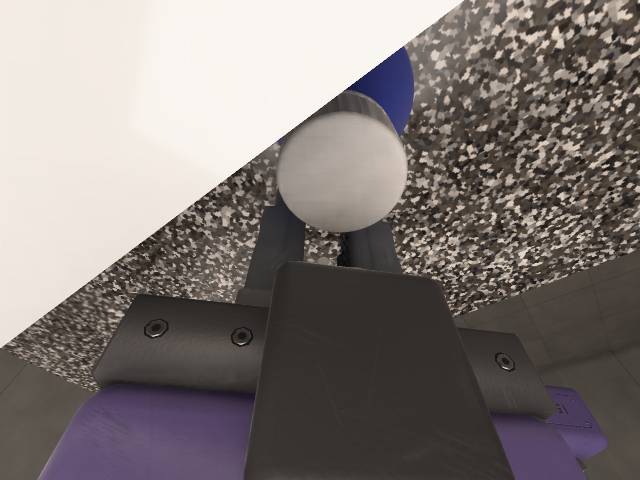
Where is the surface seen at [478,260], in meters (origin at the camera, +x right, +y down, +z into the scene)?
(0.163, 0.021, 0.321)

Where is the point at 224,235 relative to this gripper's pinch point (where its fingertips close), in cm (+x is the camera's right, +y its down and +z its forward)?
(-9.7, 1.4, 15.5)

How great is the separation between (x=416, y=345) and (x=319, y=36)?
4.2 cm

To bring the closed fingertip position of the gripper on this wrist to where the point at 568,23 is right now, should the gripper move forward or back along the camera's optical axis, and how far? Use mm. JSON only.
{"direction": "forward", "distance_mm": 43}

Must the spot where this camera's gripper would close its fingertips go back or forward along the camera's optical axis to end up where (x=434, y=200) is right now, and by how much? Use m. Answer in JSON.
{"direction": "forward", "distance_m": 0.124}

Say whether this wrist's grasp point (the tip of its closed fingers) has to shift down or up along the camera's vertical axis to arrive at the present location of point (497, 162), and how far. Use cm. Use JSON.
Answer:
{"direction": "up", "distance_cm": 4.5}

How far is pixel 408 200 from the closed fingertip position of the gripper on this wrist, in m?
0.148

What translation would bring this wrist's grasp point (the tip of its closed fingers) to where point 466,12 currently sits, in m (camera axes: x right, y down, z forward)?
(0.092, -0.126, 0.042)

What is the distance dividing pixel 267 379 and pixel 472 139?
0.262 meters

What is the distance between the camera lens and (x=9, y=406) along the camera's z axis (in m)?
1.161

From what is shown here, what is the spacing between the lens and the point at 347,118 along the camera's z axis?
0.066 meters

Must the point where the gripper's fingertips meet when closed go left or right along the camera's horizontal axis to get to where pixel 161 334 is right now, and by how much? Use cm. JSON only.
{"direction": "left", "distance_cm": 3.4}

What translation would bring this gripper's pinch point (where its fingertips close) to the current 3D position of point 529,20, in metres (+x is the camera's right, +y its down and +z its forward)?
(0.133, -0.122, 0.043)

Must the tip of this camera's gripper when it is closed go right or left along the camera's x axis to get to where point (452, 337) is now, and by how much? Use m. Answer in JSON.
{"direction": "right", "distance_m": 0.020}

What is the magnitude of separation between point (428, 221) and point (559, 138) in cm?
11.7

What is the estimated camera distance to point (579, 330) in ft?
5.651

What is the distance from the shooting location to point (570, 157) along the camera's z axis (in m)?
0.253

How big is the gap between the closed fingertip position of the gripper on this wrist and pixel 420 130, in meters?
0.134

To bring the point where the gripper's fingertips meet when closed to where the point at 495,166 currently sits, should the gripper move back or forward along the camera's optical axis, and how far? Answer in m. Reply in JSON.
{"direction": "forward", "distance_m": 0.103}

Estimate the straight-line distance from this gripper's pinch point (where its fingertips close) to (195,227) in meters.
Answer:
0.194
